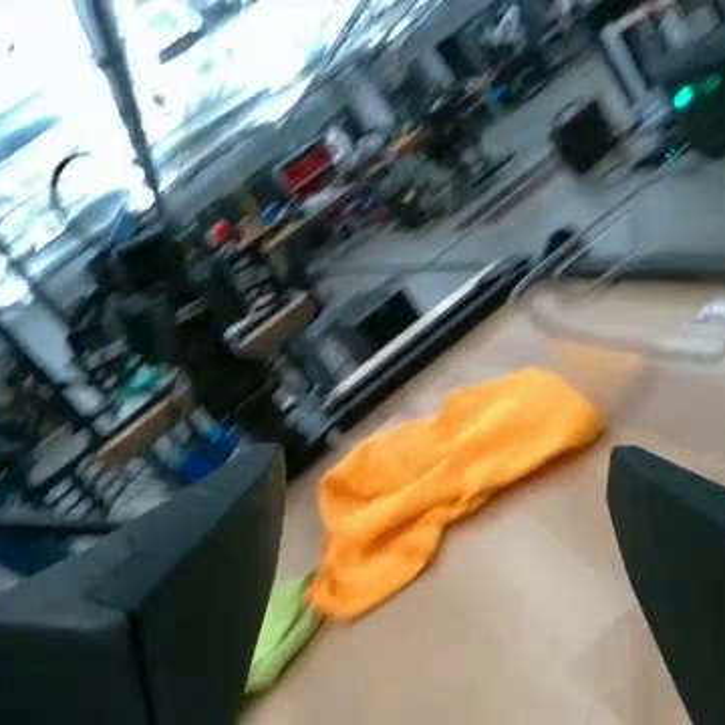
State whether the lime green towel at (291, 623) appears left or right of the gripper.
left
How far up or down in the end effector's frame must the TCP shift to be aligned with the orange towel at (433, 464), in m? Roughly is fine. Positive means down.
+0.19
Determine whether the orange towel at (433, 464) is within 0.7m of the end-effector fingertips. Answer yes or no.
Yes
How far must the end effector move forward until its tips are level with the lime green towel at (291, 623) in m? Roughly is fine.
0.27
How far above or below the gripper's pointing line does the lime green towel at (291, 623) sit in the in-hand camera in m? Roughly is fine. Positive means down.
+0.28
